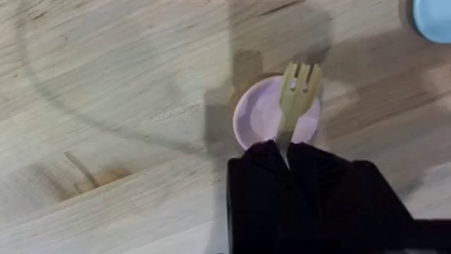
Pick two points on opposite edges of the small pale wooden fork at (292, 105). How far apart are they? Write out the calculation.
Physical span ≈ 2.3 cm
Endpoints: (279, 102), (308, 109)
Span in pixels = √((308 − 279)² + (109 − 102)²) = 30 px
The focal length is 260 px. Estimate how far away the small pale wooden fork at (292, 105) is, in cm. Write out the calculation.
Distance from the camera = focal length × physical span / span in pixels = 260 × 2.3 / 30 = 19.9 cm
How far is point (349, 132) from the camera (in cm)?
25.8
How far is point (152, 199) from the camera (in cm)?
26.4
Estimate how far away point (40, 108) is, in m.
0.210
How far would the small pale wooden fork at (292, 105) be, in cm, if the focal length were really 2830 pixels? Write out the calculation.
Distance from the camera = focal length × physical span / span in pixels = 2830 × 2.3 / 30 = 217.0 cm
